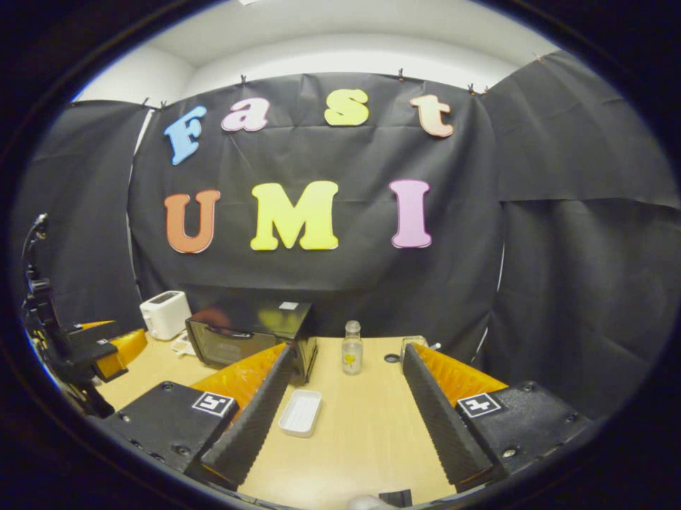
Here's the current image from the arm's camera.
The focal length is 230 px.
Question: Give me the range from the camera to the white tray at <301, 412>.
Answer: 38.4 centimetres

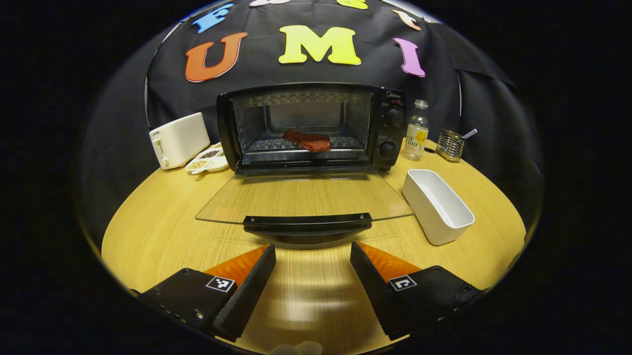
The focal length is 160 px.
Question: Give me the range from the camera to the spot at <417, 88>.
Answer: 47.5 centimetres

